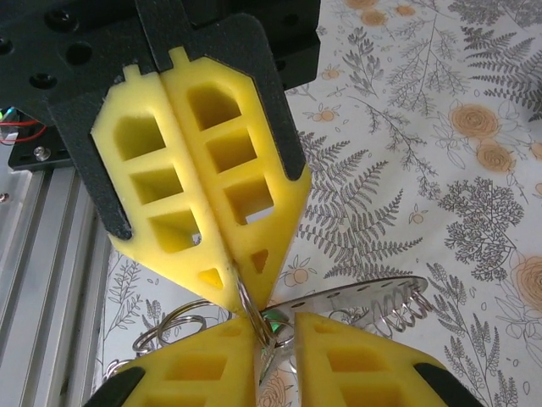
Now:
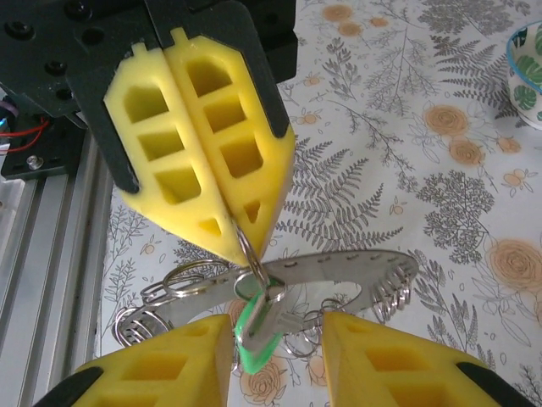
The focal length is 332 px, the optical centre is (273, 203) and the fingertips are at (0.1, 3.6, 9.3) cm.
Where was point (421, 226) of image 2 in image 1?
[442, 238]
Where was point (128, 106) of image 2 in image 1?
[119, 139]
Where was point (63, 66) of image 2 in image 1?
[51, 78]
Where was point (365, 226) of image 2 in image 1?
[381, 235]
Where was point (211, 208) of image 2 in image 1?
[212, 258]
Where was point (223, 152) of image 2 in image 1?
[228, 193]
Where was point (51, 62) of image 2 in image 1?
[36, 74]
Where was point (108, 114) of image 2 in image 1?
[96, 149]
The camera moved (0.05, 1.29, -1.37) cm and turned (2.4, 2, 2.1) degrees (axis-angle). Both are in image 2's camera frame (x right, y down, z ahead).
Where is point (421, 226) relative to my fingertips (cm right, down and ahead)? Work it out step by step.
In image 1: (442, 238)
Lens distortion: small
Corrected for the turn = (442, 238) rotated by (-2.4, -2, -2.1) degrees = (430, 245)
Parallax in y = 245 - 226 = 19 px
Pixels from centre = 245 - 203 = 42 px
Depth = (focal length * move down - pixels from centre * move ahead) / parallax = (332 * 1.29 - 42 * (-1.37)) / 19 = (428.28 - (-57.54)) / 19 = 485.82 / 19 = 25.6 cm
Right of the camera = (x - centre x) * depth / focal length = (421 - 273) * 25.6 / 332 = 11.4 cm
Down from the camera = (y - centre y) * depth / focal length = (226 - 203) * 25.6 / 332 = 1.8 cm
From the fingertips = (right, down, depth) - fingertips = (11.4, 1.8, 25.6) - (0.1, 3.6, 9.3) = (11.3, -1.8, 16.3) cm
Between the fingers? no
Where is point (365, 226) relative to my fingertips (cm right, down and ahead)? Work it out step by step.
In image 1: (381, 235)
Lens distortion: small
Corrected for the turn = (381, 235) rotated by (-2.4, -2, -2.1) degrees = (370, 245)
Parallax in y = 245 - 226 = 19 px
Pixels from centre = 245 - 203 = 42 px
Depth = (focal length * move down - pixels from centre * move ahead) / parallax = (332 * 1.29 - 42 * (-1.37)) / 19 = (428.28 - (-57.54)) / 19 = 485.82 / 19 = 25.6 cm
Right of the camera = (x - centre x) * depth / focal length = (365 - 273) * 25.6 / 332 = 7.1 cm
Down from the camera = (y - centre y) * depth / focal length = (226 - 203) * 25.6 / 332 = 1.8 cm
From the fingertips = (right, down, depth) - fingertips = (7.1, 1.8, 25.6) - (0.1, 3.6, 9.3) = (7.0, -1.8, 16.3) cm
Between the fingers? no
